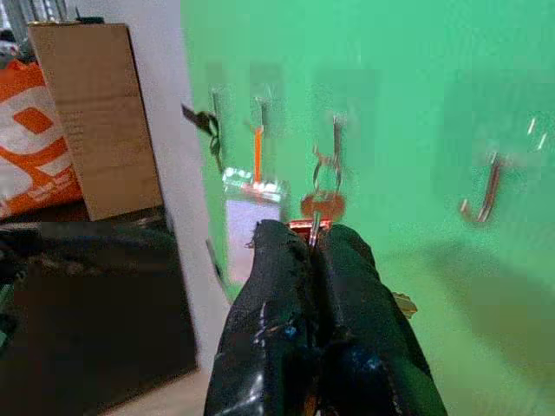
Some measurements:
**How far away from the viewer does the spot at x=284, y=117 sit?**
9.2 inches

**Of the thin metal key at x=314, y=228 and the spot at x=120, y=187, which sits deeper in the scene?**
the spot at x=120, y=187

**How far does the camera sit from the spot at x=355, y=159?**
6.7 inches

